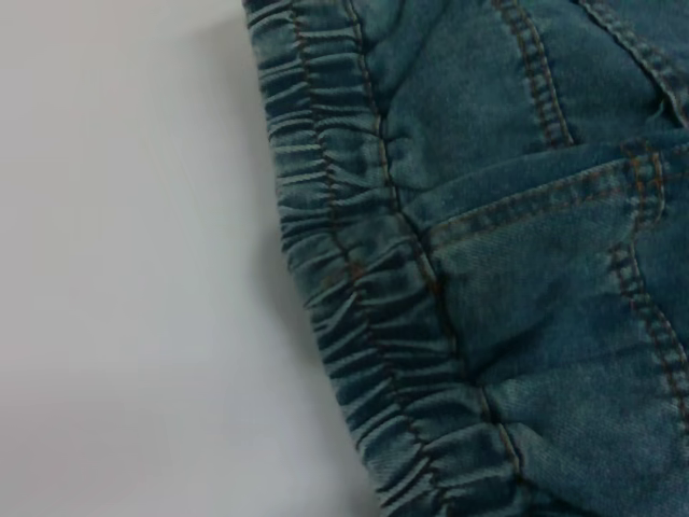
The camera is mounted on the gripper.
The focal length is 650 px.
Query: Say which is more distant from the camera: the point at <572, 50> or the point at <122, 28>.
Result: Comparing the point at <122, 28> and the point at <572, 50>, the more distant object is the point at <122, 28>.
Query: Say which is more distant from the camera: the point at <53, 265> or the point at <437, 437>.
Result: Comparing the point at <437, 437> and the point at <53, 265>, the more distant object is the point at <53, 265>.
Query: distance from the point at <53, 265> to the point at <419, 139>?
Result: The point at <419, 139> lies at a distance from the point at <53, 265> of about 13.7 cm.
